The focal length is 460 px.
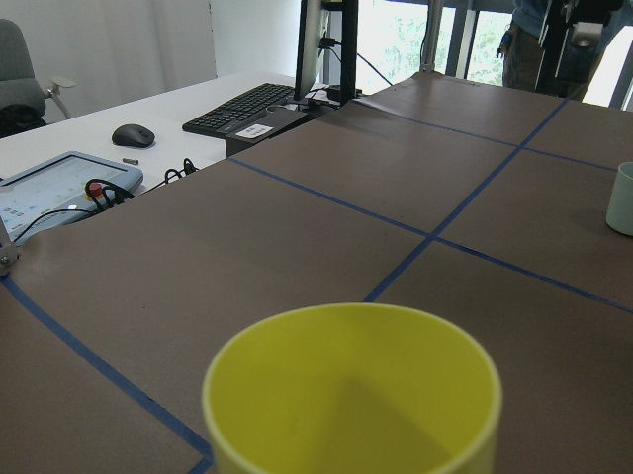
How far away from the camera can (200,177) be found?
75.4cm

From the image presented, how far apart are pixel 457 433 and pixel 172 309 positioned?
42.9cm

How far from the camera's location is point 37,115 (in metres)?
2.05

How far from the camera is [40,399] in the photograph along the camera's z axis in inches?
15.67

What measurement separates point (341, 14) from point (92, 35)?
6.023 ft

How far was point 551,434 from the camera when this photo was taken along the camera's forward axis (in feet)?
1.25

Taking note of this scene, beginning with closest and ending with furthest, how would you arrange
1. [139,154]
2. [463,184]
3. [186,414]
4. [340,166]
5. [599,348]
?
[186,414], [599,348], [463,184], [340,166], [139,154]

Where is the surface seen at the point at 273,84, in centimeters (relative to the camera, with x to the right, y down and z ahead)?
(-14.0, -50.2, 149.0)

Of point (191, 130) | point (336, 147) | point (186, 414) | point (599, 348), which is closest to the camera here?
point (186, 414)

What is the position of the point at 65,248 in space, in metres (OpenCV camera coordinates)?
(-0.319, 0.012, 0.583)

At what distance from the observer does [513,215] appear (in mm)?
673

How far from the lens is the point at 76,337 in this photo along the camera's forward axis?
0.46m

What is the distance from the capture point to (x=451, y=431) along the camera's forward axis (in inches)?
4.54

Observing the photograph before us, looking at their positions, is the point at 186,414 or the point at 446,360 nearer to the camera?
the point at 446,360

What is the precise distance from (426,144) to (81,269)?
0.64 m

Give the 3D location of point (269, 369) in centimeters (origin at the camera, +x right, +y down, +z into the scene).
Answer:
(-1.3, 3.6, 12.4)

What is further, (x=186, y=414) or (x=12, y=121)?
(x=12, y=121)

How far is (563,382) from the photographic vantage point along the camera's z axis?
16.75 inches

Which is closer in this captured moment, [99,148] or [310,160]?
[310,160]

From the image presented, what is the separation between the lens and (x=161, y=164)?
3.314ft

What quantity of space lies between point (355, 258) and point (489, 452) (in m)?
0.49

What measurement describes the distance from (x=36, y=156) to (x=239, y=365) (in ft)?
3.67

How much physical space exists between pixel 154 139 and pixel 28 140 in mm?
300
